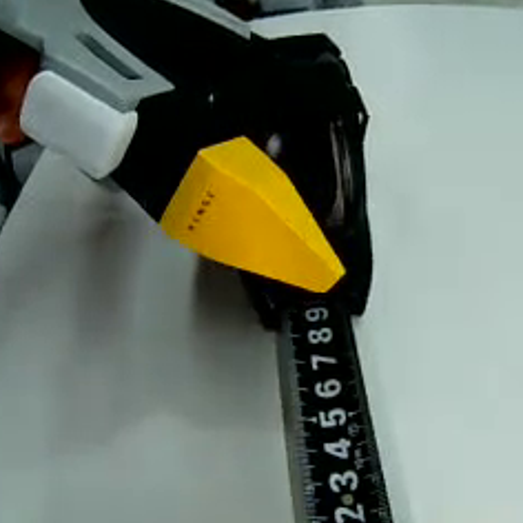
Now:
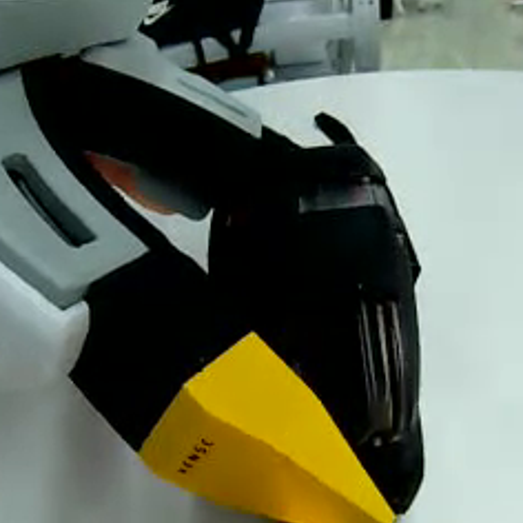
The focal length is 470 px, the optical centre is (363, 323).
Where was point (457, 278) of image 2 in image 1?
[420, 163]
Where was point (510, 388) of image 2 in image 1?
[463, 243]
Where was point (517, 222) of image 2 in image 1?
[476, 123]
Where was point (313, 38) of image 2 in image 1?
out of view
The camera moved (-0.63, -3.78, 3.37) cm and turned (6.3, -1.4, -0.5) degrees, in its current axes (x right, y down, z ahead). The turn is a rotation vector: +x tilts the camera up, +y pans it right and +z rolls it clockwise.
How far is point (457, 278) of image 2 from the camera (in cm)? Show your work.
In image 1: (420, 163)
Lens distortion: too large to triangulate
Depth ≈ 21.3 cm
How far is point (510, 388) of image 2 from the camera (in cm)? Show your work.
In image 1: (463, 243)
Lens distortion: too large to triangulate
Depth ≈ 17.2 cm
